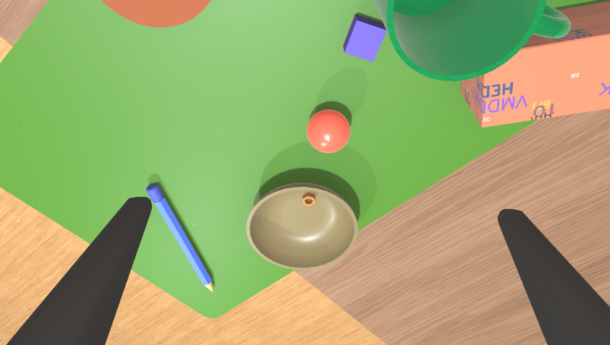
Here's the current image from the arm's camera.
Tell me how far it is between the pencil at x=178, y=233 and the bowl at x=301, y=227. 11.0cm
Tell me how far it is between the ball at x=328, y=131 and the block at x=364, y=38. 6.7cm
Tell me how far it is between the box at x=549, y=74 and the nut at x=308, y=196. 19.8cm
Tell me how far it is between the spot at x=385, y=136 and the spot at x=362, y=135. 1.8cm
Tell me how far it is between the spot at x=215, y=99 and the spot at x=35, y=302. 189.1cm
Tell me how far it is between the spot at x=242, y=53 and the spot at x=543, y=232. 31.3cm
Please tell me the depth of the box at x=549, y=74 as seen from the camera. 28.0cm
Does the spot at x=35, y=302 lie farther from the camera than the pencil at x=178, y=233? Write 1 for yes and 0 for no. 1
